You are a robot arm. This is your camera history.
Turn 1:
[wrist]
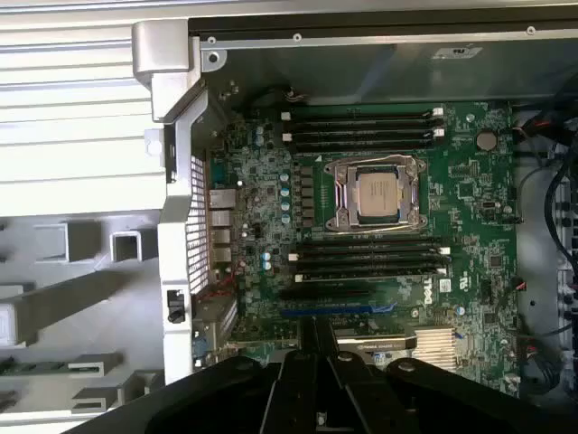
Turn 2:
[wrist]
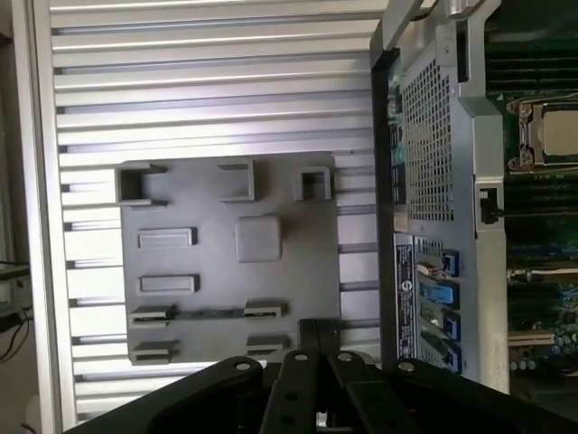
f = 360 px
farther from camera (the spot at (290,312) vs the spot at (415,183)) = spot at (290,312)
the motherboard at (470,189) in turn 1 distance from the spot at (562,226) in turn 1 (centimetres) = 9.8
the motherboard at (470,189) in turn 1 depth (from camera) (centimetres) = 35.5
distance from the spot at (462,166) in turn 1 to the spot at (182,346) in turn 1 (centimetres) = 30.7
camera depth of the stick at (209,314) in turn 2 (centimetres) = 35.9
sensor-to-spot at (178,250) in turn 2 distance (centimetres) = 35.7
